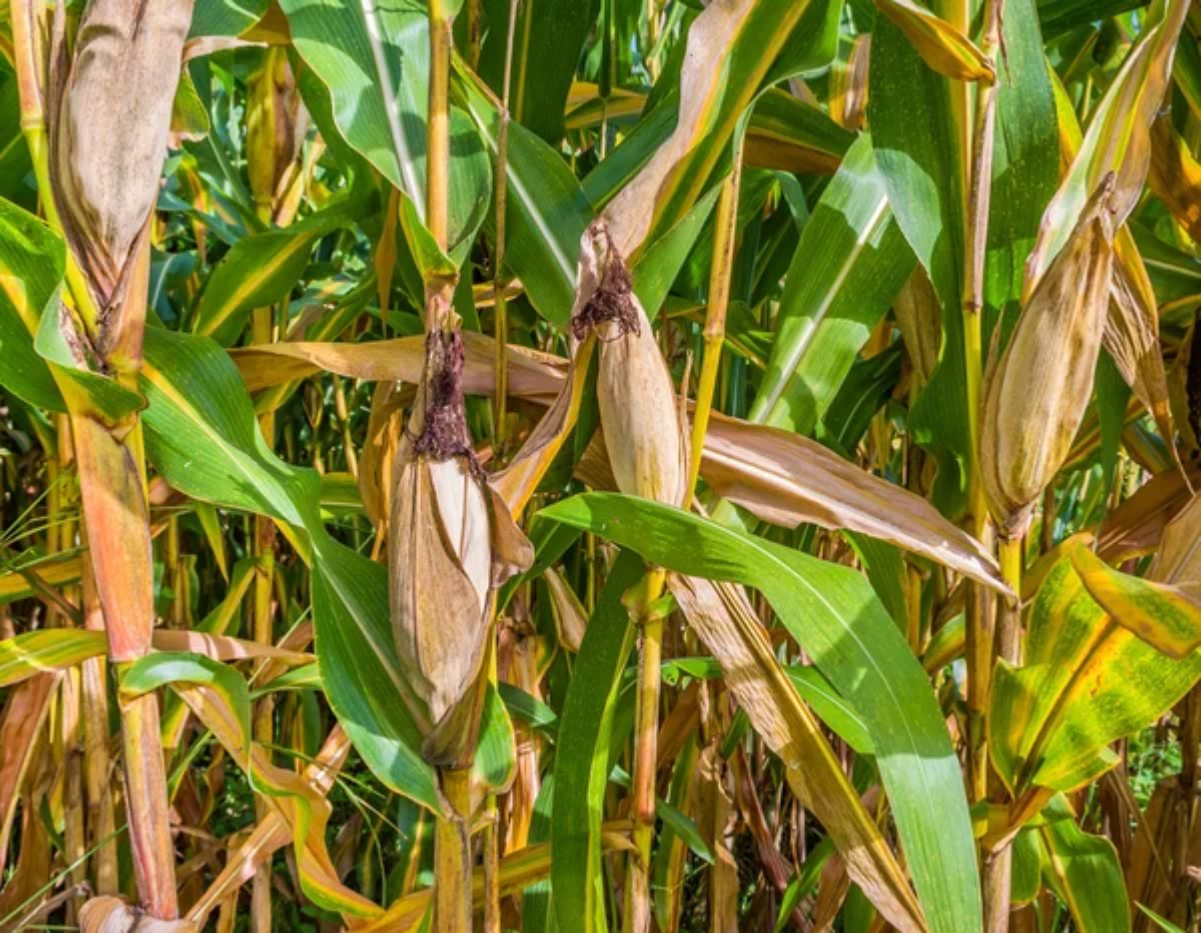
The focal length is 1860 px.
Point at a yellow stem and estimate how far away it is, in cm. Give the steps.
Location: (713, 315)
Edges: (685, 507), (737, 147)
Span in pixels = sqrt((737 - 685)^2 + (507 - 147)^2) = 364 px
Physical span ≈ 23.6 cm
Depth = focal length * physical span / span in pixels = 1860 * 23.6 / 364 = 120.6 cm
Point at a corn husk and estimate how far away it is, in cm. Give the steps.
Location: (445, 561)
Edges: (441, 333), (449, 765)
Span in pixels = sqrt((449 - 441)^2 + (765 - 333)^2) = 432 px
Physical span ≈ 26.6 cm
Depth = focal length * physical span / span in pixels = 1860 * 26.6 / 432 = 114.5 cm
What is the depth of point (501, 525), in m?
1.166
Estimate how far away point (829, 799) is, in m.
1.274
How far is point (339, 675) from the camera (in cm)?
120.4
